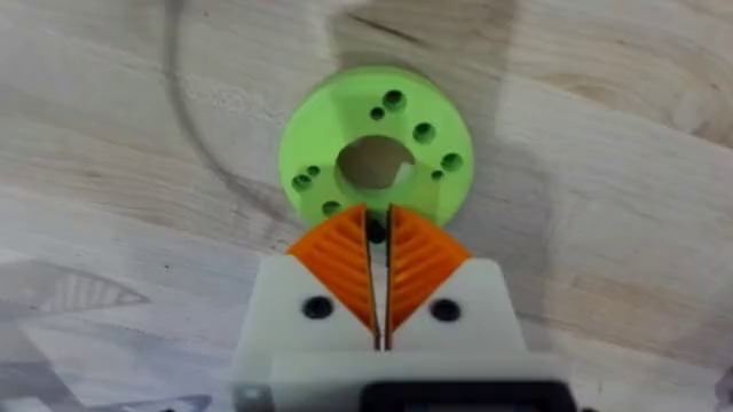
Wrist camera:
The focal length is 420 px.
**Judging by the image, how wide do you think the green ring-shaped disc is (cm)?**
8.5 cm

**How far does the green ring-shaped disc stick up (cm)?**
2.1 cm

